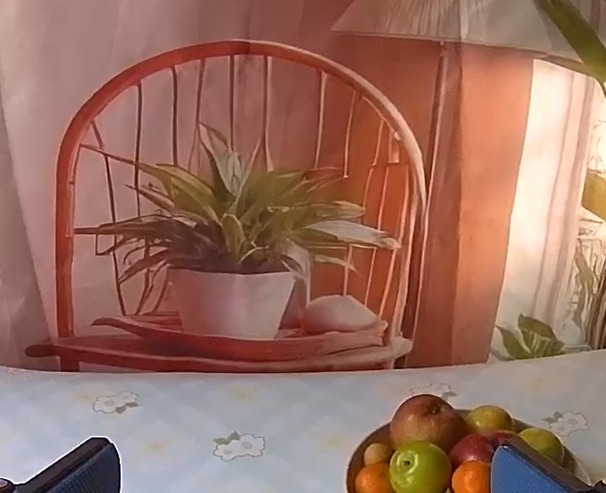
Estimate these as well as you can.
If you measured straight from the green apple at (x=420, y=471) to point (x=349, y=305) with a ruler, what would you get? In metres, please. No need to be exact. Leave out the unit.
0.33

Determine whether point (x=281, y=404) or the green apple at (x=420, y=471) is closer to the camera.
green apple at (x=420, y=471)

Need depth of point (x=420, y=486) from the camera. In metres, please. No need to be exact. Leave out the unit.
0.42

Point (x=105, y=207) and point (x=296, y=263): distance? In metres, please. No need to be exact. Leave out the unit.
0.22

